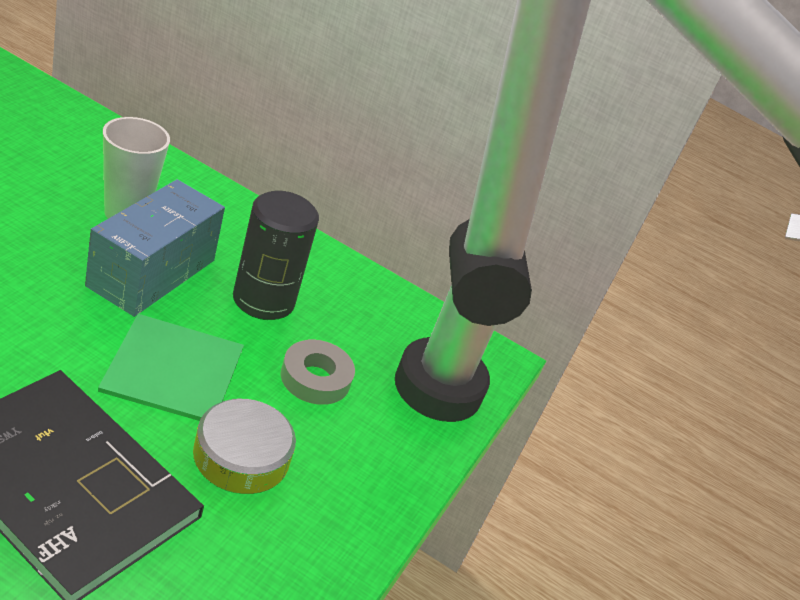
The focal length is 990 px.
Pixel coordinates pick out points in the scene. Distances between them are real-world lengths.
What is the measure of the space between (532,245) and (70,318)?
0.592 metres

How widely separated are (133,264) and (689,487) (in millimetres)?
1360

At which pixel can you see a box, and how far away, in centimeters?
(153,246), 93.9 centimeters

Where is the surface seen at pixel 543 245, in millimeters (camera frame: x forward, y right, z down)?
(1263, 183, -70)

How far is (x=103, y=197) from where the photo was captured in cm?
109.4

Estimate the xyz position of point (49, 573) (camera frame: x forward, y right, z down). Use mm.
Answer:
(725, -257, 201)

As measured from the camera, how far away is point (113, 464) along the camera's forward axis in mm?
807

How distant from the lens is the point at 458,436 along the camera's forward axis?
0.965 meters

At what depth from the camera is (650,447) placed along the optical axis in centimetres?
199.7

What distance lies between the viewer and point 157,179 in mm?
1046

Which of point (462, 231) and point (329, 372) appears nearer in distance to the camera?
point (462, 231)

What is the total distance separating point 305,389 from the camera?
935mm

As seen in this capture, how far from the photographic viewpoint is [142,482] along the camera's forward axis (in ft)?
2.629

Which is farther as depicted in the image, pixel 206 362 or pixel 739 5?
pixel 206 362

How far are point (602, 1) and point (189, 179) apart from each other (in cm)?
51.2

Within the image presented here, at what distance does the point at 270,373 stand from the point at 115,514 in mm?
232

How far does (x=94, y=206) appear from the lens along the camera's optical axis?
1078 millimetres

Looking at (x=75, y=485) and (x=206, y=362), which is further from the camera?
(x=206, y=362)
